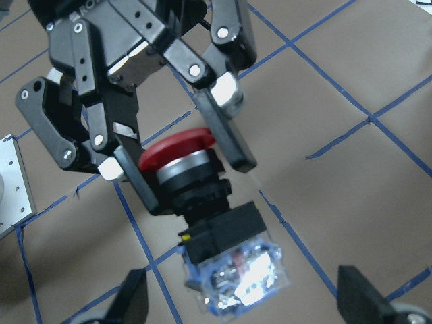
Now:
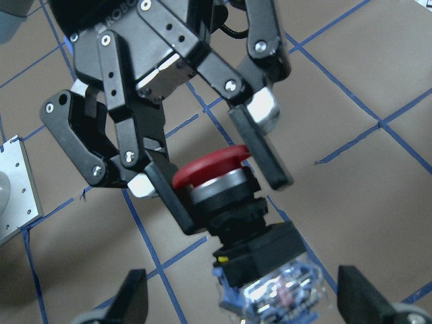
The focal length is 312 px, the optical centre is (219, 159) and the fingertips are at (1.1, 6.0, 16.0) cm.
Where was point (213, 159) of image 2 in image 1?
[177, 140]
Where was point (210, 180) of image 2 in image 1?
[174, 160]
